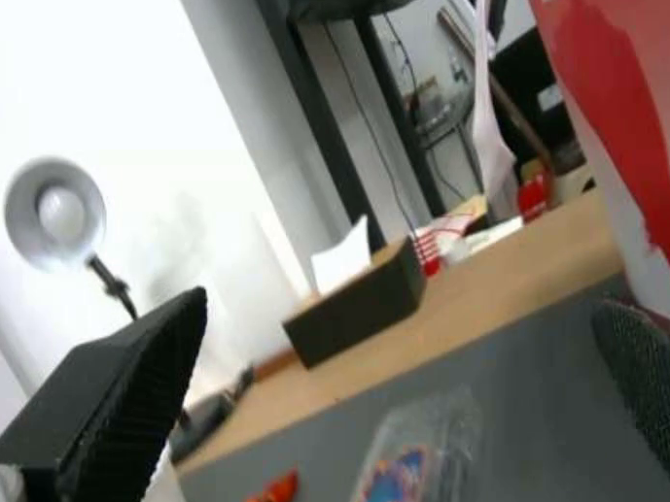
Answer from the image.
<question>How far away does point (221, 195) sit from the point where this was shot? (Unit: cm) Answer in JSON.</question>
<answer>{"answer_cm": 92.9}</answer>
<question>Can you tell how far point (436, 463) is from the camera? (Unit: cm) Answer in JSON.</question>
<answer>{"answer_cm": 40.4}</answer>
<question>distance from camera to point (70, 199)? (Unit: cm) Answer in JSON.</question>
<answer>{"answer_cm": 70.6}</answer>
